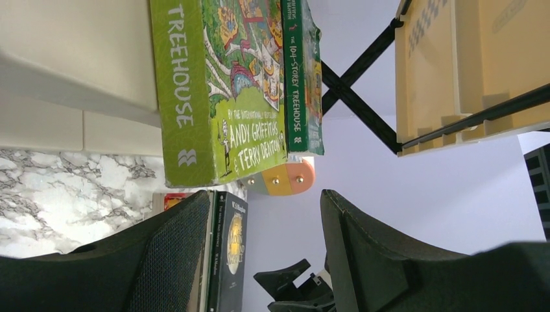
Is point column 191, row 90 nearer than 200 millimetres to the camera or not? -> yes
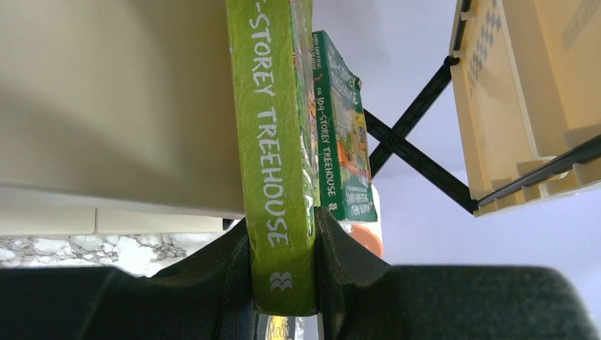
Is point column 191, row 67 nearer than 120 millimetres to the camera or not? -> no
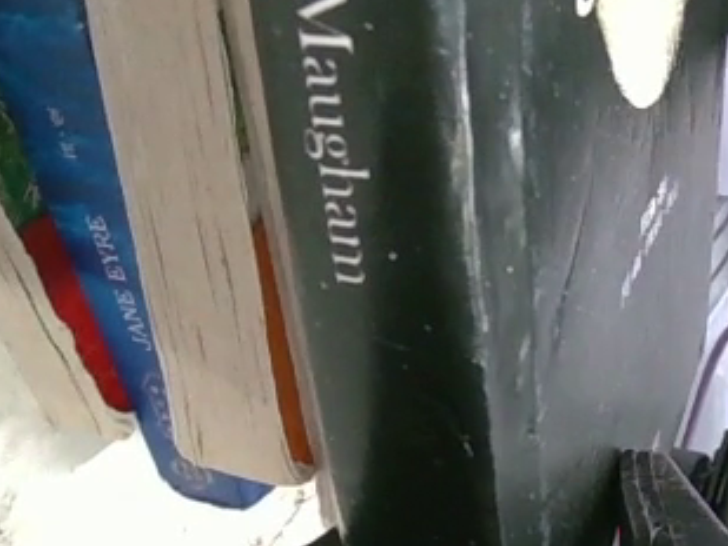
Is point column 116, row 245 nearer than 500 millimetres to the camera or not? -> yes
